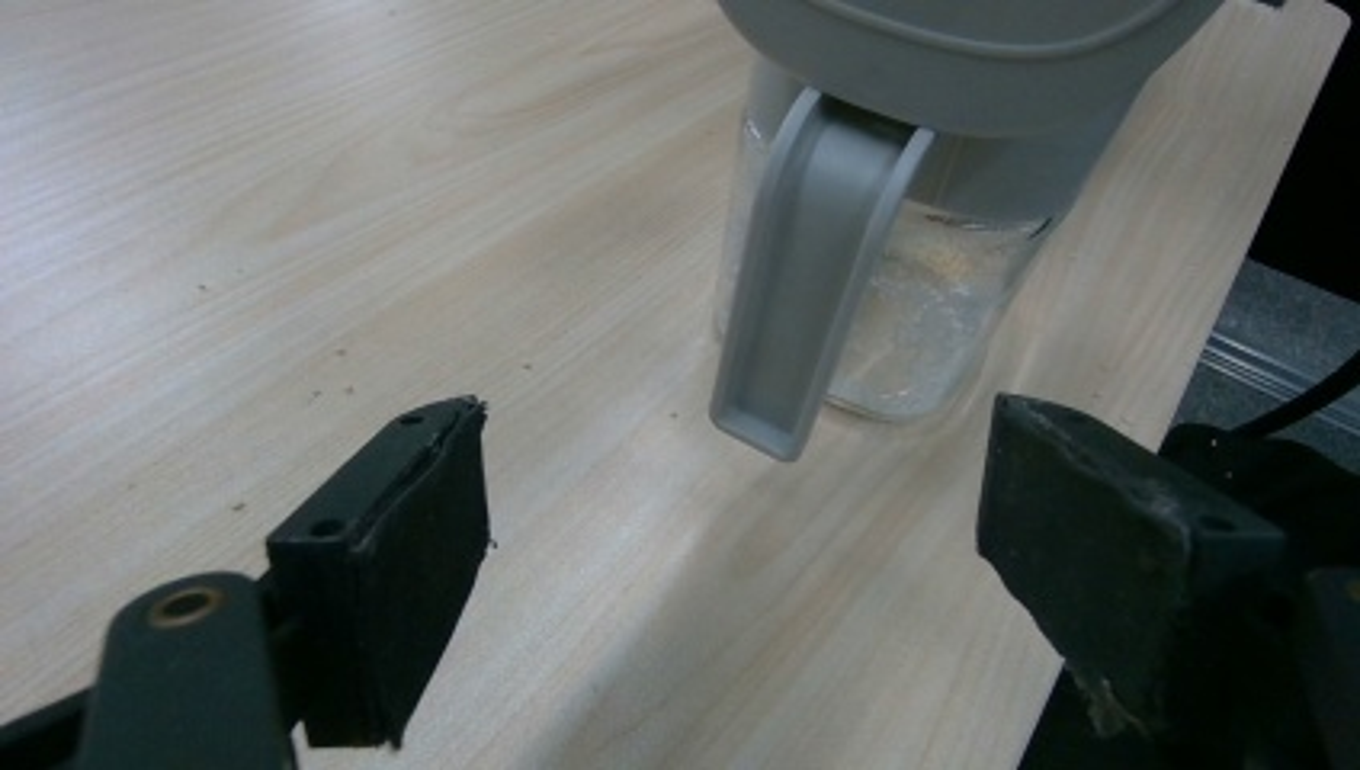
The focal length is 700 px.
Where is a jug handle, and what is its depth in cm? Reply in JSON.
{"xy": [848, 155], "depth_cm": 11.4}
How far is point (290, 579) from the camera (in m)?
0.065
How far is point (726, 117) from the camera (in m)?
0.281
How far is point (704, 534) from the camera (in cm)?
16.5
